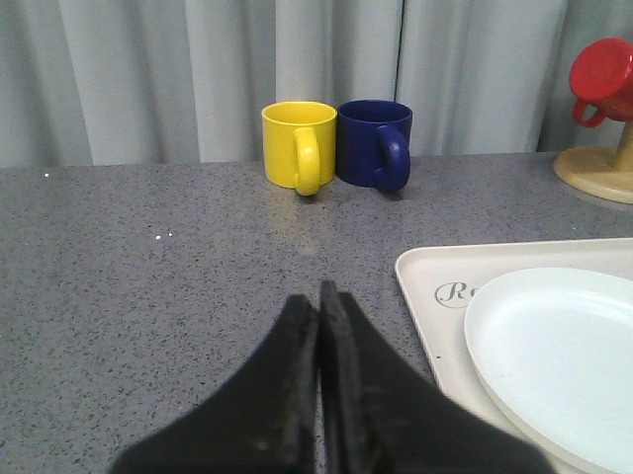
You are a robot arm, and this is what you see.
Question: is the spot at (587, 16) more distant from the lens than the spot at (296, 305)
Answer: yes

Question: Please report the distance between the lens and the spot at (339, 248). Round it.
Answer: ~47cm

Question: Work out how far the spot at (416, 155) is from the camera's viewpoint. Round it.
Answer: ~67cm

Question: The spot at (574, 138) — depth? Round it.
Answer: ~68cm

